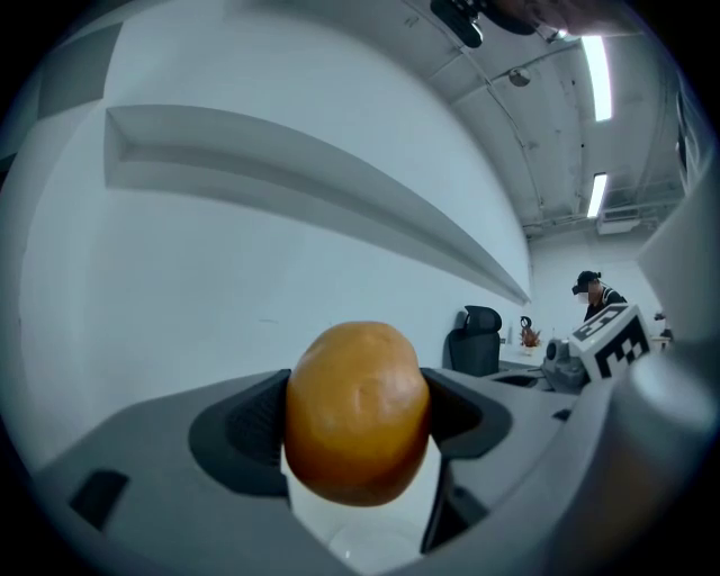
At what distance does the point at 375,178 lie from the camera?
46.3 cm

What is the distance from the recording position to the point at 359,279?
0.56m

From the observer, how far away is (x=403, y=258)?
27.02 inches

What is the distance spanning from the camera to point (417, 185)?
0.52 metres

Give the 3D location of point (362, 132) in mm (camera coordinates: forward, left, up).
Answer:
(400, -9, 467)

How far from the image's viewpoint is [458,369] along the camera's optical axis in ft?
2.63

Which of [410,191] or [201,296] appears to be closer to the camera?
[201,296]

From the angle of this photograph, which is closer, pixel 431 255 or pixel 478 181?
pixel 431 255

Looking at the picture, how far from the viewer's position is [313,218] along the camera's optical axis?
0.48 meters

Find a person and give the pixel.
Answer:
(592,295)

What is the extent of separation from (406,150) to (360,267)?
46.7 centimetres

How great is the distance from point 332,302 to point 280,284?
0.16 metres

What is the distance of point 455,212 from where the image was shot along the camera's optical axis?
659 millimetres

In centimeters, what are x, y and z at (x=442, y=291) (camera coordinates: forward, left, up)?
(84.5, -43.8, -1.9)

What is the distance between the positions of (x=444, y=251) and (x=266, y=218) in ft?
2.87

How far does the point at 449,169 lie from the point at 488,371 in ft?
3.96

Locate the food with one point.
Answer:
[357, 411]

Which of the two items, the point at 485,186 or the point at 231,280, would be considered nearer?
the point at 231,280

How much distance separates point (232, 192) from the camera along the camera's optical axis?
0.36m
